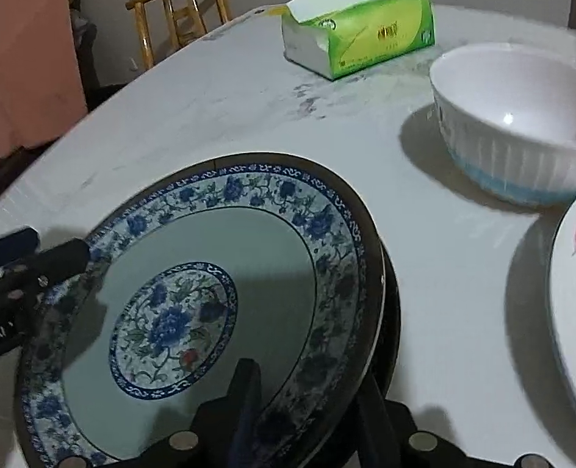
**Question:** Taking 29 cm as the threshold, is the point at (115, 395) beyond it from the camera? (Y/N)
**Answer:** N

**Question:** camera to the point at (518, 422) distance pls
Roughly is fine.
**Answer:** around 11 cm

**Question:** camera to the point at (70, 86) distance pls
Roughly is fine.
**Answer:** around 171 cm

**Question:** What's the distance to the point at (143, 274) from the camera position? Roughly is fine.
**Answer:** around 19 cm

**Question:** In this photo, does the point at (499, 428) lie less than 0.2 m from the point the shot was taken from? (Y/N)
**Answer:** Y

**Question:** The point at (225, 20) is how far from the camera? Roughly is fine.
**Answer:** around 114 cm

